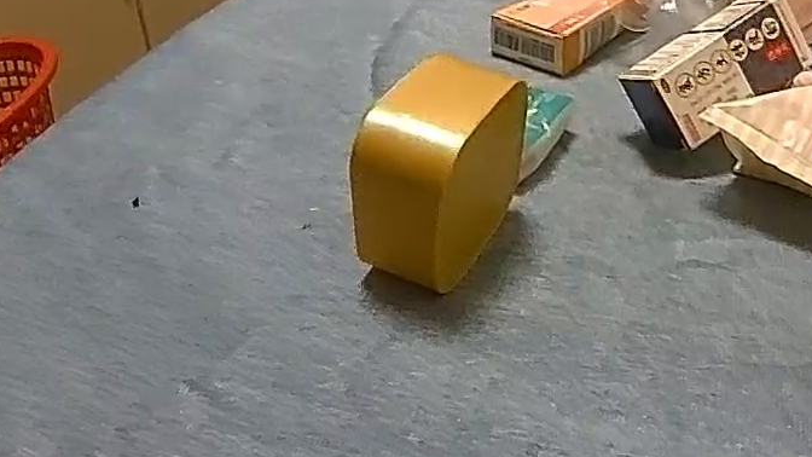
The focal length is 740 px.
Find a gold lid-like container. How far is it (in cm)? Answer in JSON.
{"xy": [436, 169], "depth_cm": 20.7}
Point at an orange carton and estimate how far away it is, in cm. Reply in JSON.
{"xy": [573, 24], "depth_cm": 36.2}
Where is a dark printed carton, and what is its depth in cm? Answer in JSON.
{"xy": [712, 67], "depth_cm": 28.7}
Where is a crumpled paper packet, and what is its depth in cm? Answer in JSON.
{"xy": [802, 151], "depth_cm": 26.3}
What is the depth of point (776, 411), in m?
0.207
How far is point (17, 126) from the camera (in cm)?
36.4
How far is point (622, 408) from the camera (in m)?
0.209
